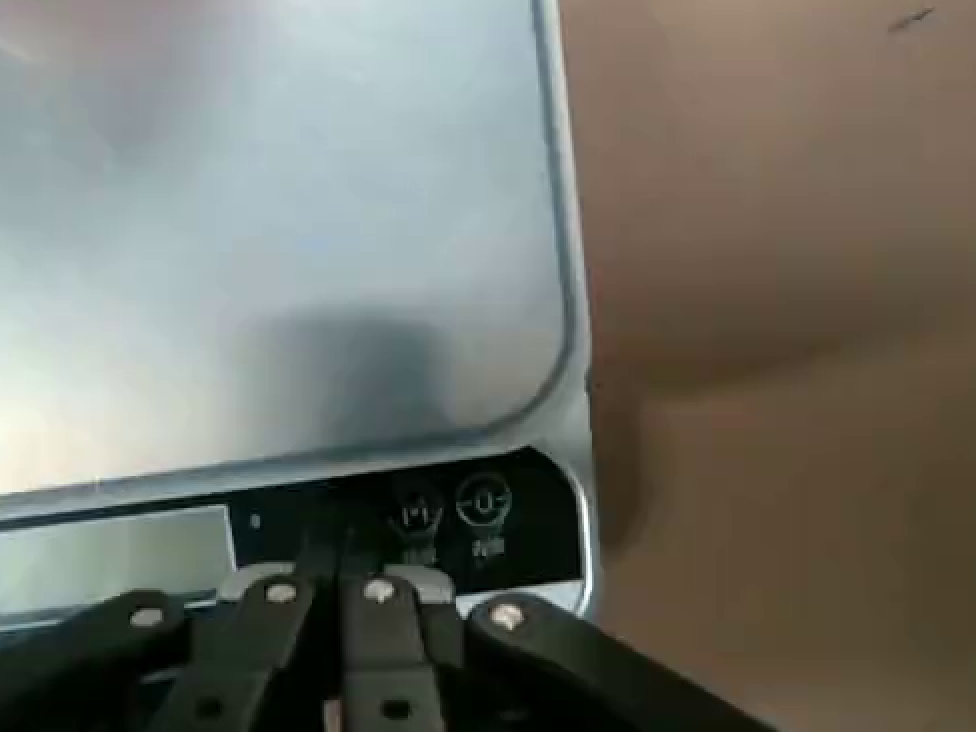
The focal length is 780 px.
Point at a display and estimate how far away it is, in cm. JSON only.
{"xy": [29, 577], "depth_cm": 15.8}
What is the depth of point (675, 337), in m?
0.184
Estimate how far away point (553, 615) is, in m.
0.102
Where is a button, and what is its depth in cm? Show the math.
Pixel: (483, 499)
Edges: (457, 500), (511, 500)
Span in the image = 511 − 457 = 54 px
True span ≈ 1.1 cm
Depth = focal length × true span / span in the image = 780 × 1.1 / 54 = 15.9 cm
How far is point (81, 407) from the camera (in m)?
0.140
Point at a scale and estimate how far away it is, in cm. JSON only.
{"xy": [167, 243], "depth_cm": 13.9}
